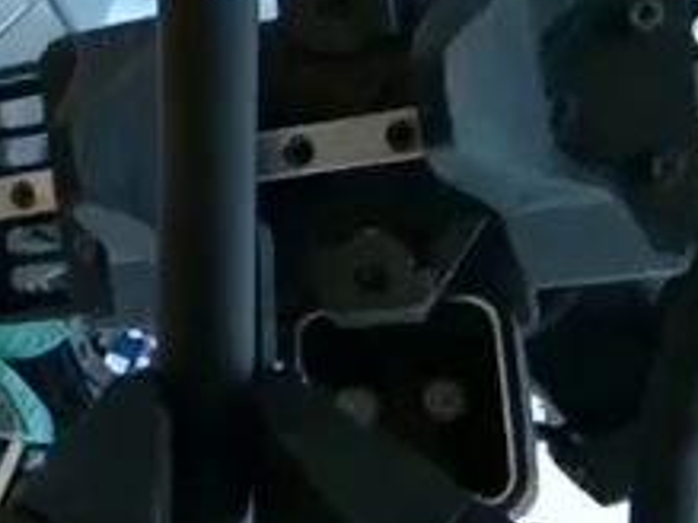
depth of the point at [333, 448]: 3.5 inches
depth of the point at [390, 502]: 3.1 inches
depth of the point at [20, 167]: 8.7 inches
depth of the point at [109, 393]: 3.9 inches
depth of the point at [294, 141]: 8.0 inches
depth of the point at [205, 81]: 3.7 inches
